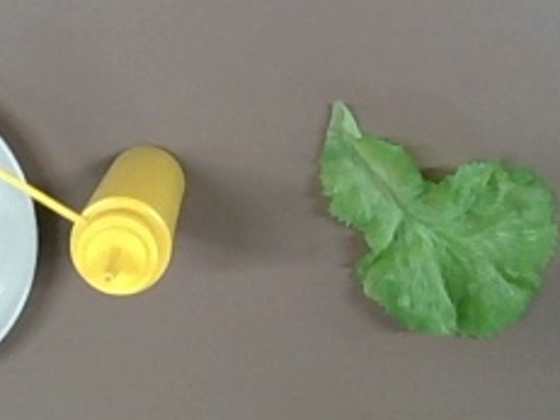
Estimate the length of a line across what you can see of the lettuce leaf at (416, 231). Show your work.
Actual size ≈ 14.1 cm
Endpoints: (325, 198), (542, 276)
Size in the image = √((542 − 325)² + (276 − 198)²) = 231 px
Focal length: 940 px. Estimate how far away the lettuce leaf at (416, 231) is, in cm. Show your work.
Depth = focal length × actual size / size in the image = 940 × 14.1 / 231 = 57.4 cm
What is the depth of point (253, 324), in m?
0.588
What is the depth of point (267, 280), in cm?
58.4
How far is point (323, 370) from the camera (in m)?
0.591
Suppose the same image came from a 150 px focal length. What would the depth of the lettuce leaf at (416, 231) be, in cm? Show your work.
Depth = focal length × actual size / size in the image = 150 × 14.1 / 231 = 9.2 cm
